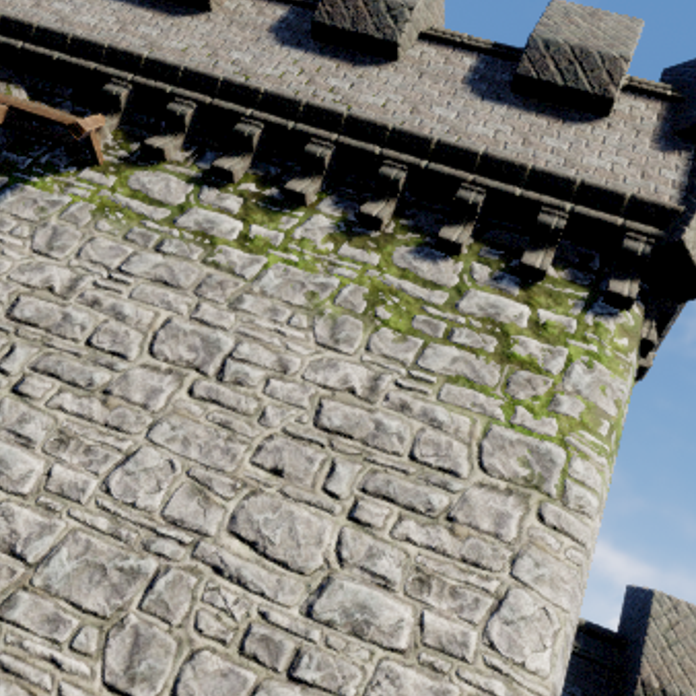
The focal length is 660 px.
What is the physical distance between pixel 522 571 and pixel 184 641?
2774mm

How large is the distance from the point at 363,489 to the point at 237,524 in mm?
1134

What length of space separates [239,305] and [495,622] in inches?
162

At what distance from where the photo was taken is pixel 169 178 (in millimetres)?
8552

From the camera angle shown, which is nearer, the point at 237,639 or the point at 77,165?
the point at 237,639

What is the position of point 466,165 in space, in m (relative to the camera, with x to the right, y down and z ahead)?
(1.46, -2.21, 8.16)

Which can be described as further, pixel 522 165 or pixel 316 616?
pixel 522 165

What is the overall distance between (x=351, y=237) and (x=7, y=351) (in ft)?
12.7

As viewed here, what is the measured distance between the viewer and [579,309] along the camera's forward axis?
7.25m

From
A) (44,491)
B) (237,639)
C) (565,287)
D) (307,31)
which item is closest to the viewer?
(237,639)

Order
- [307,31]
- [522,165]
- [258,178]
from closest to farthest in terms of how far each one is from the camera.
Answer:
[522,165]
[258,178]
[307,31]

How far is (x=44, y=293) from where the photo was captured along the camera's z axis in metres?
7.28

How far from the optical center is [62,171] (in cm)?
859

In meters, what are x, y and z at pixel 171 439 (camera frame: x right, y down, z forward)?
(-1.63, 0.86, 6.15)

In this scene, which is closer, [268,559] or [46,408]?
[268,559]

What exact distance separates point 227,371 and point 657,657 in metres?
6.22

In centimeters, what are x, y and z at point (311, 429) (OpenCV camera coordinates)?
(-33, 78, 623)

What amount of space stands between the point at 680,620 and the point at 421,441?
4728mm

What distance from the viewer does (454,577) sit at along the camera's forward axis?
17.5 ft

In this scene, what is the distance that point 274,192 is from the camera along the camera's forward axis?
8414mm

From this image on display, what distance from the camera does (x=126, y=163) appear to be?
871 cm

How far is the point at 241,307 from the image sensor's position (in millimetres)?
7192

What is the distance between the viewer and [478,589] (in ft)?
17.3
